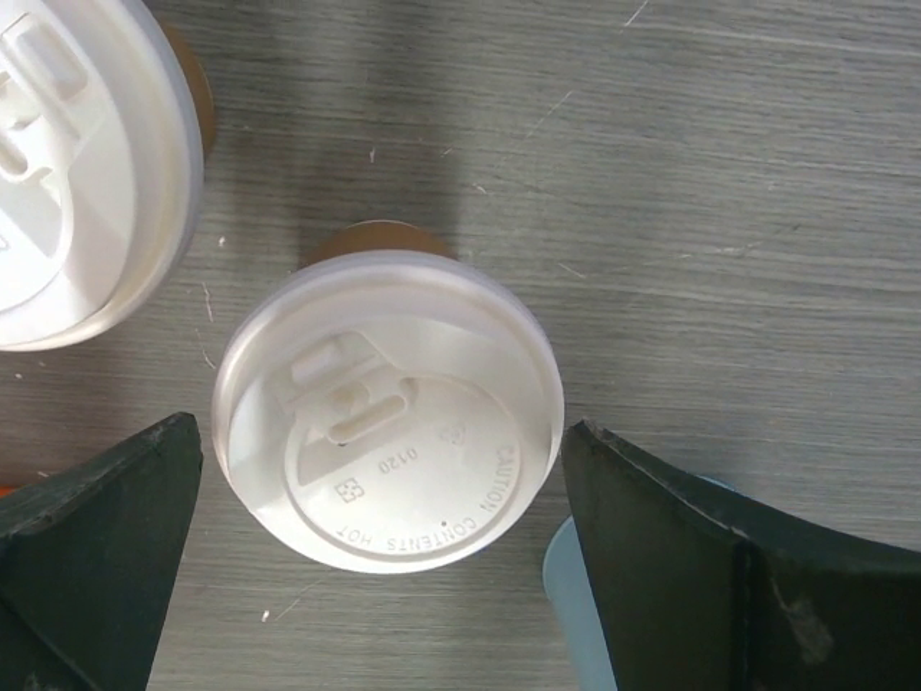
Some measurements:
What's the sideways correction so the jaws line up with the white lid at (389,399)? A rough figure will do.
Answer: right 2 mm
